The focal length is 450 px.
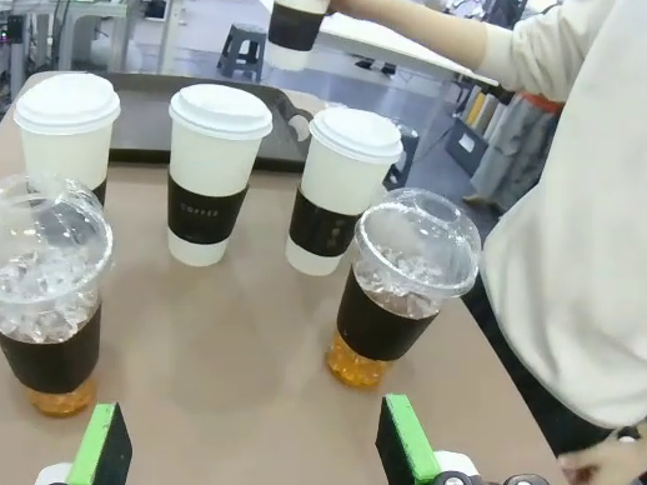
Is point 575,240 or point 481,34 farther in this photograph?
point 481,34

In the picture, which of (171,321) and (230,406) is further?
(171,321)

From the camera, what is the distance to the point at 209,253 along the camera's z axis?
43.6 centimetres

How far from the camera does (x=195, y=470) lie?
28.0 cm

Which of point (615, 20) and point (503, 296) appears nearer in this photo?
point (615, 20)

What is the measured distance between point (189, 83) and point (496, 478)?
0.762 meters

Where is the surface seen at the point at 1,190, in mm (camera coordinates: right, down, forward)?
(-164, -29, 189)

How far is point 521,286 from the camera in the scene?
534 mm

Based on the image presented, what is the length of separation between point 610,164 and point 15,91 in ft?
8.300

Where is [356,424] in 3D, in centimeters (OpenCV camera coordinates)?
(2.9, 15.0, 35.4)

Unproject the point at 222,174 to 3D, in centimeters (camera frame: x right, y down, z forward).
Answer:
(-8.5, -5.9, 37.5)

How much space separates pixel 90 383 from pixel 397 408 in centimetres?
25.0

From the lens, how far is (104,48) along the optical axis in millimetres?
2406

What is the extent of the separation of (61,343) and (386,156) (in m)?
0.298

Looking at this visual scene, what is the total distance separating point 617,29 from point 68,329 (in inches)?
23.36

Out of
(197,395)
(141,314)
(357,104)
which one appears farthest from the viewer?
(357,104)

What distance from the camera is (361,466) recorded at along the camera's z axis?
323mm

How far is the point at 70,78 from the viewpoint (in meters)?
0.323

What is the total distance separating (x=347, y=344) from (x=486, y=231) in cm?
256.9

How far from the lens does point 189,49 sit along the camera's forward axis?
12.472ft

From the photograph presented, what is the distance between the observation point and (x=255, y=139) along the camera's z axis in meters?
0.361

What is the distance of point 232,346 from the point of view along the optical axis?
37.8 centimetres

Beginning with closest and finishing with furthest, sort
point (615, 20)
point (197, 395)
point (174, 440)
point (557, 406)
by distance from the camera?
1. point (174, 440)
2. point (197, 395)
3. point (615, 20)
4. point (557, 406)
